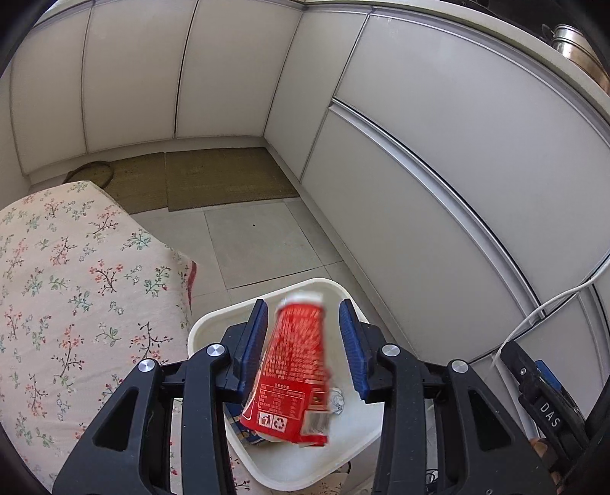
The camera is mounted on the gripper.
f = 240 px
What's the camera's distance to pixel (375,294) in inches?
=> It's 24.0 inches away.
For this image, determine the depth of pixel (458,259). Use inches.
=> The camera is 14.8 inches from pixel (458,259).
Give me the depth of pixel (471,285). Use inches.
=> Estimated at 14.0 inches.
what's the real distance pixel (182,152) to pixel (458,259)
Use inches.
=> It comes to 41.3 inches.
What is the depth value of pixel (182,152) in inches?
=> It's about 33.9 inches away.
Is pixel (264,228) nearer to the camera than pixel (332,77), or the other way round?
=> Pixel (332,77), I think.
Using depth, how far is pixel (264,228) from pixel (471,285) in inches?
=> About 23.2 inches apart.
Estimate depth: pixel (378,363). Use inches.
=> Pixel (378,363) sits about 3.0 inches away.
